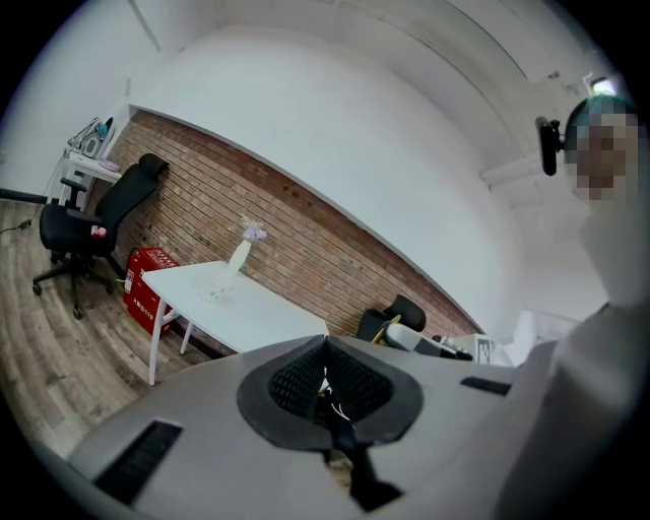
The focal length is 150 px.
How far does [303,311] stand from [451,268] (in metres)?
1.25

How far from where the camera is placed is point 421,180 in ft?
3.11

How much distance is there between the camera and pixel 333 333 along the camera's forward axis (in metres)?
1.09

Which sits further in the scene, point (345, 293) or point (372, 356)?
point (345, 293)

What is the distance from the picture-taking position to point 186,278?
1.600ft

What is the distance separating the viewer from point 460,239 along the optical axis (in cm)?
105.7

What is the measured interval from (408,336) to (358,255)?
930mm

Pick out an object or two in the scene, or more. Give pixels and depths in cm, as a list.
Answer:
- cup [214,290]: 48.3 cm
- vase [241,251]: 81.6 cm

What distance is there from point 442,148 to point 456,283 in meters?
1.19

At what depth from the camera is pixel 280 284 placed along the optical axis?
998mm

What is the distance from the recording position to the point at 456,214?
1.02 meters

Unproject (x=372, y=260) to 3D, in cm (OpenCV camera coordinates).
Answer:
(34.1, -0.3, 110.2)

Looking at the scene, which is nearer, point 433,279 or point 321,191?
point 321,191

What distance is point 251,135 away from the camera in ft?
2.48

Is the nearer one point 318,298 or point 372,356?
point 372,356

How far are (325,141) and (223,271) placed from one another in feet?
3.31

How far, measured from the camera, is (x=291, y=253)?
998 mm

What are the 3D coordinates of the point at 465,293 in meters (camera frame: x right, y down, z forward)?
(1.339, 0.308, 1.157)
